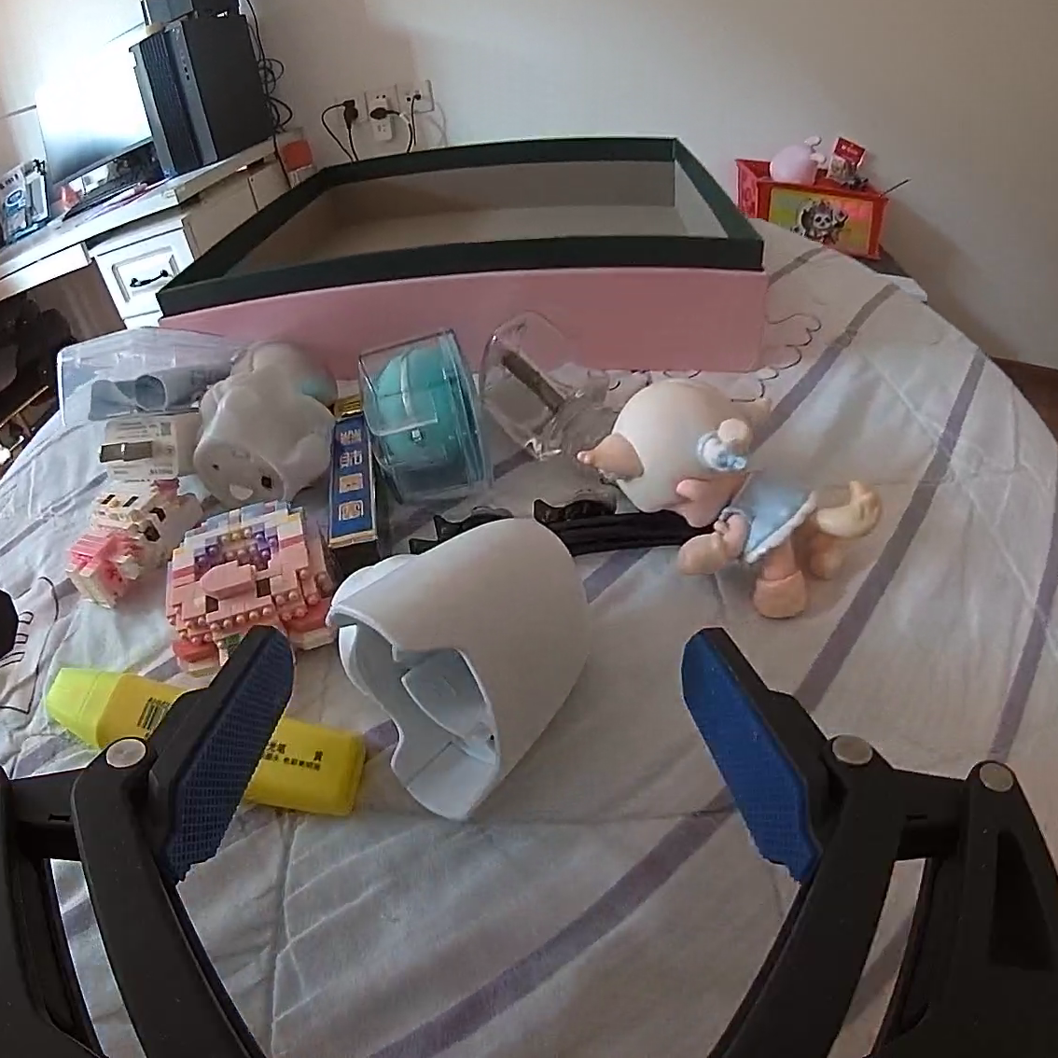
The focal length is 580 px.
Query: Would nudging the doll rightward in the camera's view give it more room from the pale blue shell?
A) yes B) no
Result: A
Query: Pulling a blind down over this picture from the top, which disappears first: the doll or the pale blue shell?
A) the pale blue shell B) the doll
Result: B
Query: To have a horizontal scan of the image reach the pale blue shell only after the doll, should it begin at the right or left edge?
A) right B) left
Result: A
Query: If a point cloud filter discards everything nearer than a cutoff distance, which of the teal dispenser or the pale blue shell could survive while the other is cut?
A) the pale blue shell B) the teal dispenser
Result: B
